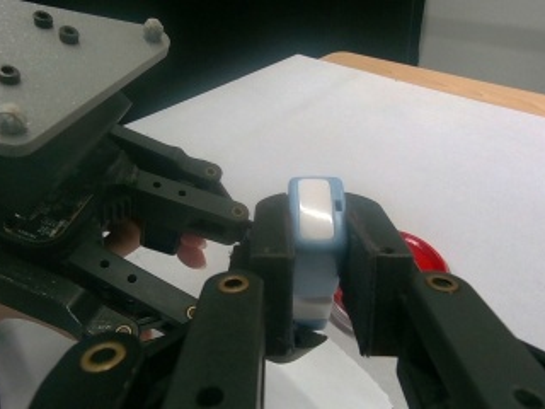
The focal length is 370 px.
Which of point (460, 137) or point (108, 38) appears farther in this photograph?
point (460, 137)

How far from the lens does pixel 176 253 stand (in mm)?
181

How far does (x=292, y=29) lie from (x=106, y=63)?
0.933 meters

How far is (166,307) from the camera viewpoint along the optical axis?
12.0 cm

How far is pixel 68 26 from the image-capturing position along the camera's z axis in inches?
3.76

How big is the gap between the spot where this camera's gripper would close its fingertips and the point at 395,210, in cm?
20.3

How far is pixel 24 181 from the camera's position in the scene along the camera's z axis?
97 millimetres

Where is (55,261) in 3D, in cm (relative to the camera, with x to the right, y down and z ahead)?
(-7.0, 1.8, 12.0)

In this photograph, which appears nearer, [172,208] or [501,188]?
[172,208]

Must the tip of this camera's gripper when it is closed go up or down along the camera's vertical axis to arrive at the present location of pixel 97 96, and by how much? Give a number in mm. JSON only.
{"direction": "up", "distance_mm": 33}

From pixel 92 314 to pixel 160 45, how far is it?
0.275 ft

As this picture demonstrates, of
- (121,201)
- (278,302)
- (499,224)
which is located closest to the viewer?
(278,302)

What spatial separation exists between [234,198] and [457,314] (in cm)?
28.7

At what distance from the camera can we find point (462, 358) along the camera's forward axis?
51mm

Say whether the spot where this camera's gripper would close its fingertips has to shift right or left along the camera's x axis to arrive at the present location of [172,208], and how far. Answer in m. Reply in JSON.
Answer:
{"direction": "left", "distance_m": 0.051}

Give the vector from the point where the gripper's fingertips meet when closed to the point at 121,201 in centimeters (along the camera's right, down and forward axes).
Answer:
(-6.9, -0.7, 3.1)

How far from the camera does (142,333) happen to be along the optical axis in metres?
0.125

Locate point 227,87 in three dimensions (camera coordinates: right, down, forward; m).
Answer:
(-0.065, -0.170, 0.539)

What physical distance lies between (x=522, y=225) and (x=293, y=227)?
246 millimetres

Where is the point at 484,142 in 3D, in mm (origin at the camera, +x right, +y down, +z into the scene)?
(204, -60, 349)

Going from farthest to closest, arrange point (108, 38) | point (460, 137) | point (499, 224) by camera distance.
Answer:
point (460, 137), point (499, 224), point (108, 38)

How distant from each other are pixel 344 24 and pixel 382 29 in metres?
0.216

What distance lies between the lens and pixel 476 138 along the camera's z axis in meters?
0.356

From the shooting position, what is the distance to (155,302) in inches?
4.72

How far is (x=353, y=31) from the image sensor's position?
3.675 ft

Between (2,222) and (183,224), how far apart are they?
0.061 meters

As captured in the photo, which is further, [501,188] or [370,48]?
[370,48]
